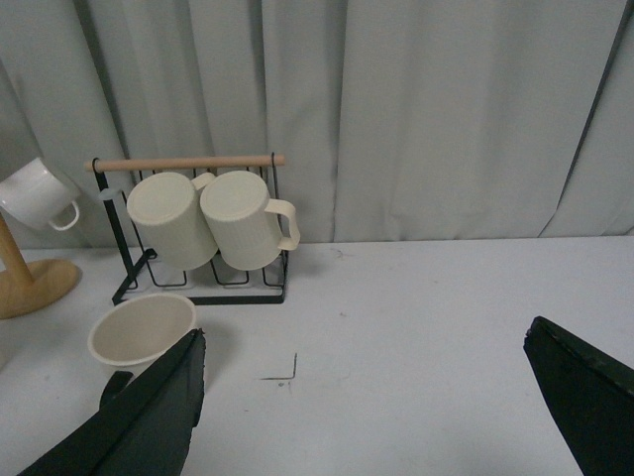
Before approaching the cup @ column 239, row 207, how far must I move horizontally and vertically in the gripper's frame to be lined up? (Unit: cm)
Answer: It's 9.2 centimetres to the left and 10.7 centimetres down.
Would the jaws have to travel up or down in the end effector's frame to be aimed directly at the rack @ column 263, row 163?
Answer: You'd move down.
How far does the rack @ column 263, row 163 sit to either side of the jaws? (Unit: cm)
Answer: Looks like 7.5 centimetres to the left.
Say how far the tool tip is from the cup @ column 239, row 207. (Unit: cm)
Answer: approx 33.5 centimetres
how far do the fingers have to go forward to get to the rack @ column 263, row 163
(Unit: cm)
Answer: Looks like 38.5 centimetres.
